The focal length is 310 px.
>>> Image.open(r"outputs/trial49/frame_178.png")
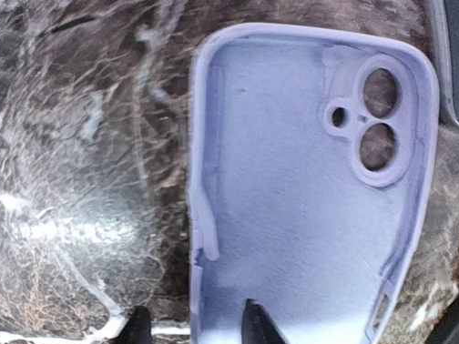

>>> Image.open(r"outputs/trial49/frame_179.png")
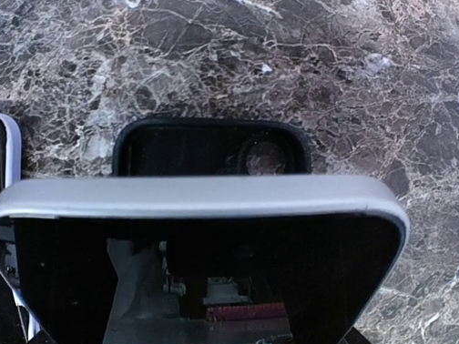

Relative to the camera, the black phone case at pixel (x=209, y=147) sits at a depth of 4.9 inches.
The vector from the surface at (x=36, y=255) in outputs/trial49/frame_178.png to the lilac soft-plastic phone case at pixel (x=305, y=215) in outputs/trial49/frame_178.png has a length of 3.9 inches.
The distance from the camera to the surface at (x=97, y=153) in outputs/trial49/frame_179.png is 4.8 inches.
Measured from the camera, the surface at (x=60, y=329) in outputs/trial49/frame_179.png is 2.3 inches away.
